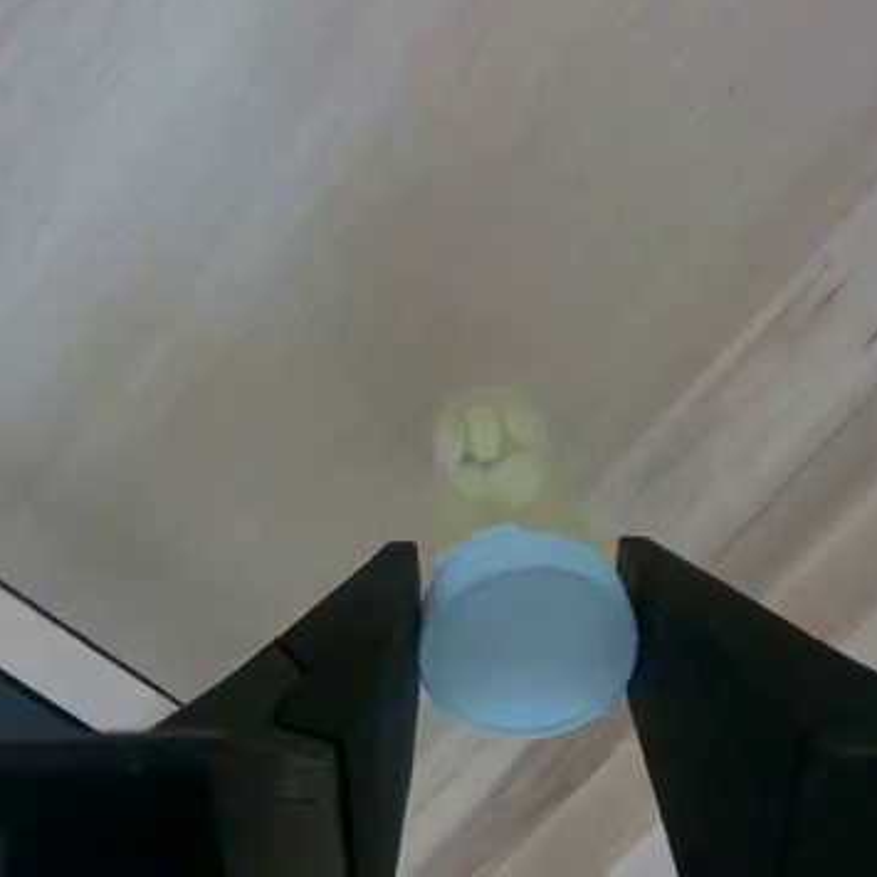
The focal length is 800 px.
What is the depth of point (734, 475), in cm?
32.7
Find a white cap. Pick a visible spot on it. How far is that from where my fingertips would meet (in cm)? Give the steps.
Where the fingertips would meet: at (514, 580), depth ≈ 11.0 cm
White cap: at (527, 618), depth ≈ 9.1 cm
Ahead = object depth - fingertip depth = 9.1 - 11.0 = -1.9 cm
Right of the fingertips ≈ 0.0 cm
Down from the fingertips ≈ 0.1 cm
Distance = √(ahead² + right² + down²) = √((-1.9)² + 0.0² + 0.1²) = 1.9 cm
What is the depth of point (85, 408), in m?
0.150
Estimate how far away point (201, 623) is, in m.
0.163
